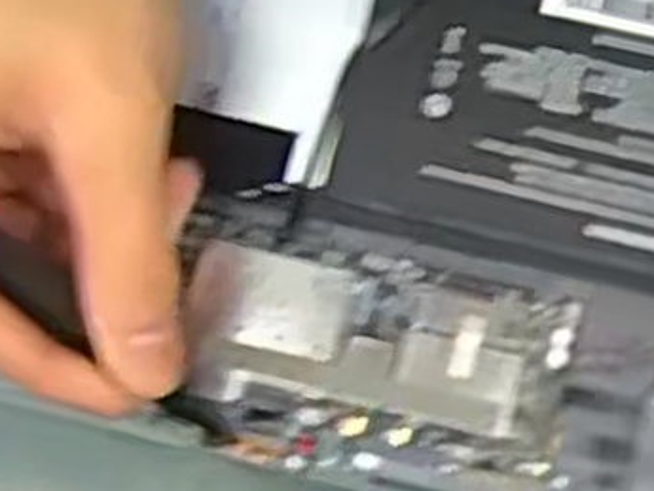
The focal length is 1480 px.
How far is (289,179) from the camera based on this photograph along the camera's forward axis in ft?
1.242

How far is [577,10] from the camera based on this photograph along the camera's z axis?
383mm

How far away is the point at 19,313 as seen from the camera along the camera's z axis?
323mm

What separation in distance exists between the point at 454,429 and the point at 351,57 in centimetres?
10.0

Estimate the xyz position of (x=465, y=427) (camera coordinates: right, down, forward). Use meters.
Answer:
(0.034, 0.044, 0.360)

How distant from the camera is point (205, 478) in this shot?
38.7 centimetres

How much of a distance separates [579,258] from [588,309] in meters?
0.013

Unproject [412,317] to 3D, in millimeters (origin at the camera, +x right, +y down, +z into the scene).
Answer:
(21, 18, 368)

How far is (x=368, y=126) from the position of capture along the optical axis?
38.0 centimetres

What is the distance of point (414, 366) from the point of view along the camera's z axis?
365mm

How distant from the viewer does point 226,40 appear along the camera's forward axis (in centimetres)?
38.8

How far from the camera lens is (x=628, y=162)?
0.373 metres

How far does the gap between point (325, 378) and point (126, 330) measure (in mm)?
63

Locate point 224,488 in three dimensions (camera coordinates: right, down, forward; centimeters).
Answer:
(-2.6, 6.3, 38.6)

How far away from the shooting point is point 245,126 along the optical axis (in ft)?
1.244

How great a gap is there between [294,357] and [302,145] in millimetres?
55

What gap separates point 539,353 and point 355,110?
7.8 centimetres
